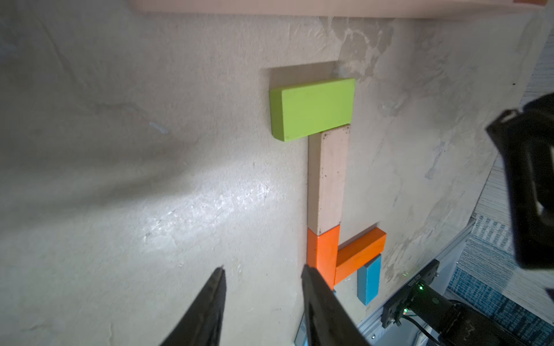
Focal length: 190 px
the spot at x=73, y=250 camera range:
9 cm.
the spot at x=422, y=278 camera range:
42 cm.
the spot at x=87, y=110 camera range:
8 cm.
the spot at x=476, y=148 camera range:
34 cm.
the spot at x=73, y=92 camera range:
8 cm.
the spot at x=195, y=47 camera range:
9 cm.
